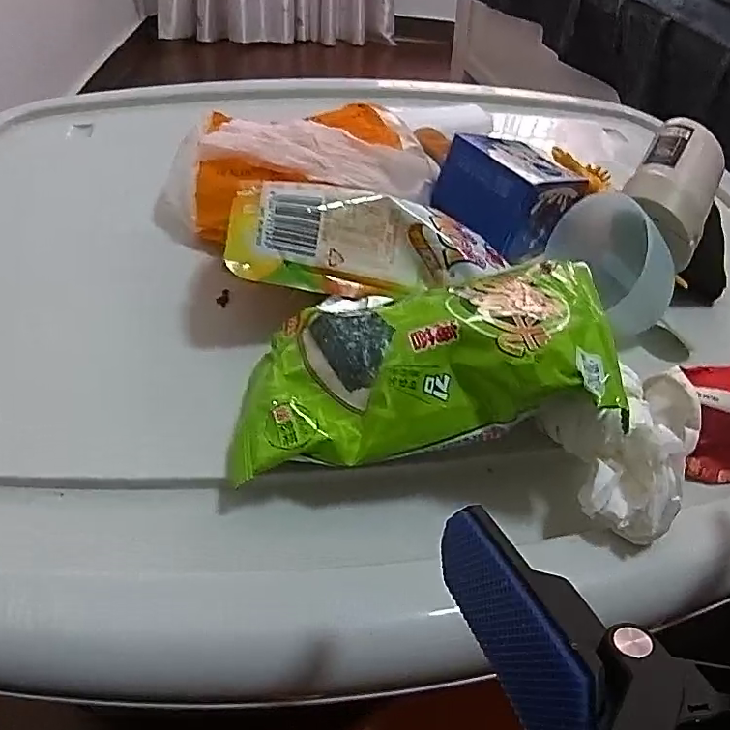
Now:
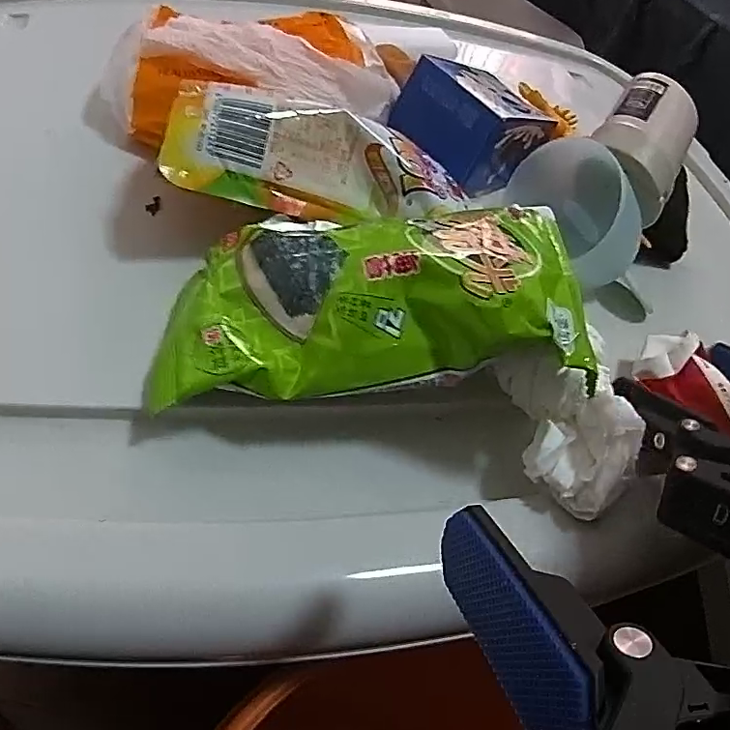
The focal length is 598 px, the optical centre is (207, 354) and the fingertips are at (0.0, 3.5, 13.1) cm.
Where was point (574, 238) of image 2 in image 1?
[612, 288]
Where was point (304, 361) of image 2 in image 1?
[363, 430]
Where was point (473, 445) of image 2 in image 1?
[529, 491]
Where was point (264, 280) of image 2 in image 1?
[323, 360]
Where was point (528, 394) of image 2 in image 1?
[577, 439]
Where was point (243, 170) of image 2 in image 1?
[299, 260]
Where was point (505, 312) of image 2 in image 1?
[537, 366]
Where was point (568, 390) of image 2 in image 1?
[610, 430]
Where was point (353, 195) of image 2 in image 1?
[400, 273]
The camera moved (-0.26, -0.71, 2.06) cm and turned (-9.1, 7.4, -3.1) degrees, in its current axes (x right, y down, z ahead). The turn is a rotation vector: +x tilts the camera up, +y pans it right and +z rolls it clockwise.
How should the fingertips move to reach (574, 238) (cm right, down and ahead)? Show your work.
Same point in image 1: (612, 288)
Lens distortion: too large to triangulate
Estimated depth ≈ 20.6 cm
Right of the camera ≈ 14.9 cm
Down from the camera ≈ -4.7 cm
From the fingertips = (right, down, depth) - fingertips = (14.9, -4.7, 20.6) - (0.0, 3.5, 13.1) = (14.9, -8.2, 7.5) cm
Would the fingertips close on that exact spot? no
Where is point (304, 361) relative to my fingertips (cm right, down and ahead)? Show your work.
Same point in image 1: (363, 430)
Lens distortion: too large to triangulate
Estimated depth ≈ 16.0 cm
Right of the camera = (x - centre x) · depth / focal length = (304 - 207) · 16.0 / 598 = 2.6 cm
Down from the camera = (y - centre y) · depth / focal length = (361 - 354) · 16.0 / 598 = 0.2 cm
From the fingertips = (right, down, depth) - fingertips = (2.6, 0.2, 16.0) - (0.0, 3.5, 13.1) = (2.6, -3.3, 2.9) cm
Would the fingertips close on that exact spot? no
